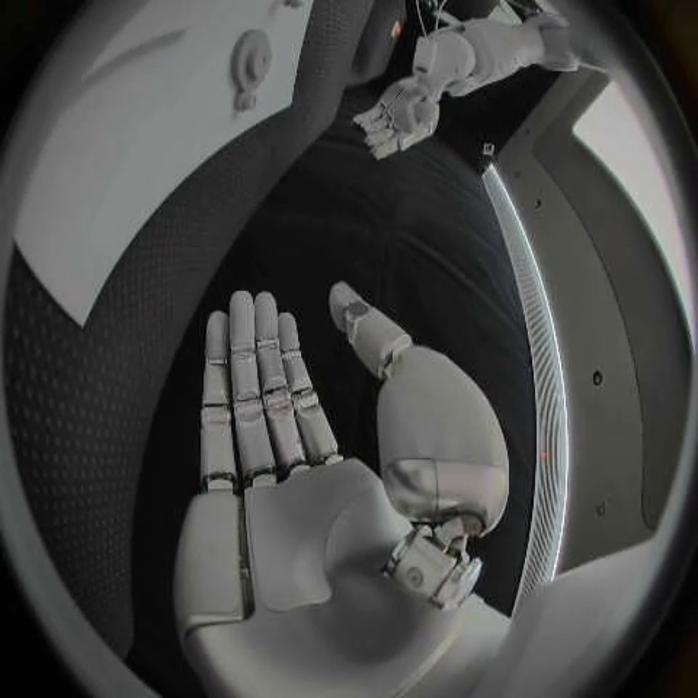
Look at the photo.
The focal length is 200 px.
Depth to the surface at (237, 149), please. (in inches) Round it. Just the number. 8
